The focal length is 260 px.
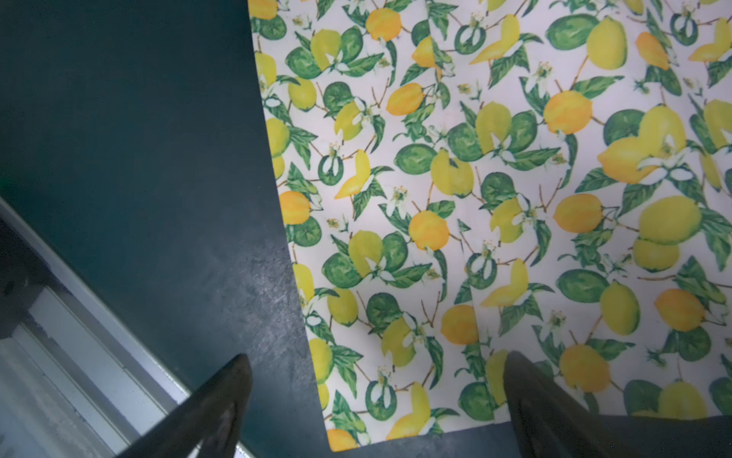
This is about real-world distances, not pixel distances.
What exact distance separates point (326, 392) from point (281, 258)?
0.081m

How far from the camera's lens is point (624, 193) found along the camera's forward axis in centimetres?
14.6

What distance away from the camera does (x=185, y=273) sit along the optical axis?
0.171 m

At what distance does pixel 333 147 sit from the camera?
16.7 cm

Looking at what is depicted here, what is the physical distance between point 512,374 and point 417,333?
0.075m

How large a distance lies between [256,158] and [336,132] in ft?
0.187

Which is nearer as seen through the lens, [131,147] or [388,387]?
[388,387]

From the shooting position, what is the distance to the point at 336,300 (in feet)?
0.519

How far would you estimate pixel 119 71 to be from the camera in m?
0.190

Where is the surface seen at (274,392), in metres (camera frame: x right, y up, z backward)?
(-0.062, -0.099, -0.160)

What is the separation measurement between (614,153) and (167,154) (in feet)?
0.934

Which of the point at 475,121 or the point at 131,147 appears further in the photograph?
the point at 131,147

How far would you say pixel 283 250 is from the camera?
16.6 cm

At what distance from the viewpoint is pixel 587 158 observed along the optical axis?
14.9 centimetres

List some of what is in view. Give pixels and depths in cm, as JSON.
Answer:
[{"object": "lemon skirt", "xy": [474, 197], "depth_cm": 15.7}]

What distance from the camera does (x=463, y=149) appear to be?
158mm

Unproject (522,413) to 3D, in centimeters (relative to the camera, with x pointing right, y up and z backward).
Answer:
(4.6, -5.5, -7.9)

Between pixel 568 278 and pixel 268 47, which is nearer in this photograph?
pixel 568 278
